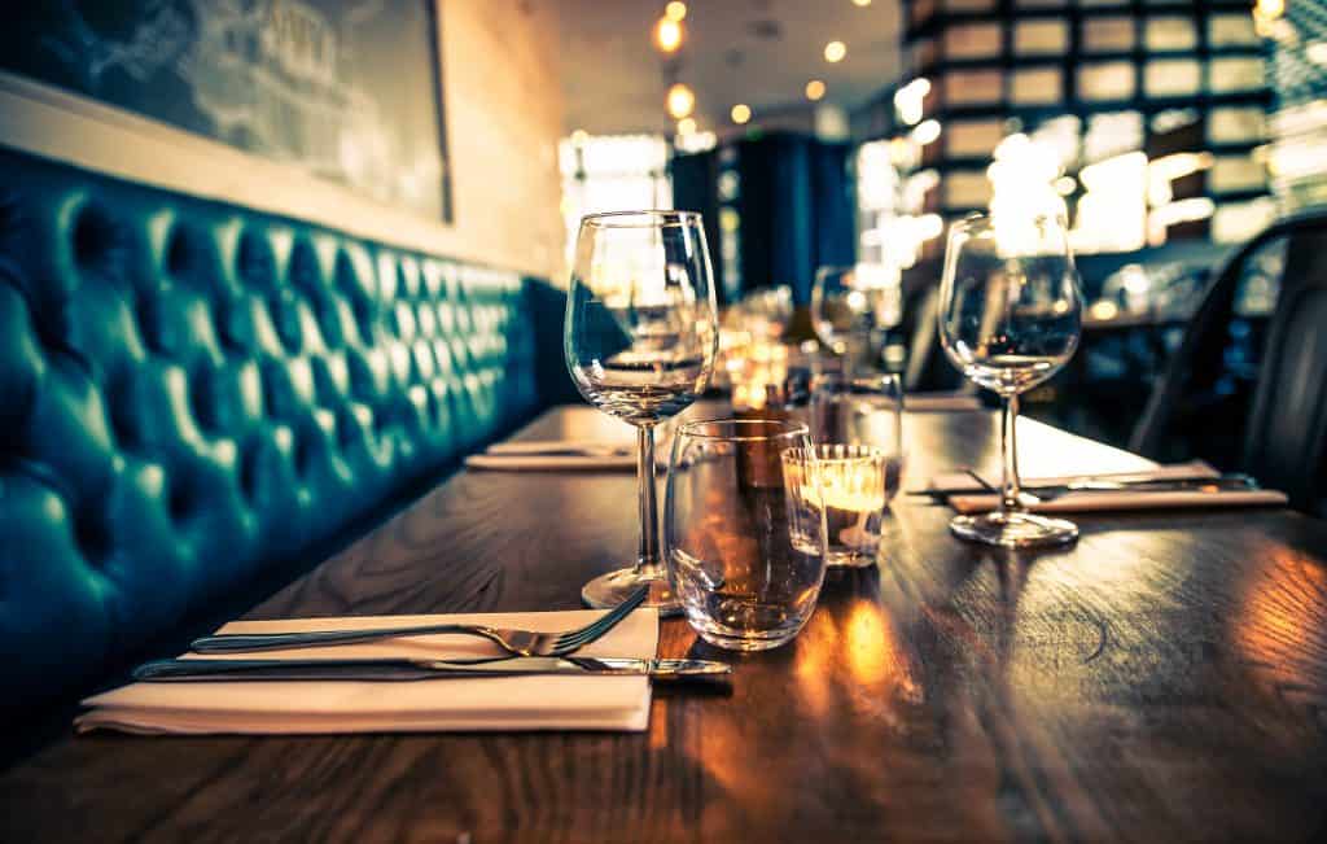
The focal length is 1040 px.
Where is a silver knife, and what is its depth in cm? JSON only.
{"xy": [430, 668], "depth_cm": 39.0}
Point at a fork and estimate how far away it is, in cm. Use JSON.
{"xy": [502, 637], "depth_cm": 41.2}
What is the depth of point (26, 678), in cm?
67.1
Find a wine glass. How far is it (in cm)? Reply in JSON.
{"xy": [639, 350], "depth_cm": 55.0}
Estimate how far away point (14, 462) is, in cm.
70.2
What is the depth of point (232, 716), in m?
0.366
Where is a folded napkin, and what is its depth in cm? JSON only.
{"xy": [397, 696], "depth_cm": 37.0}
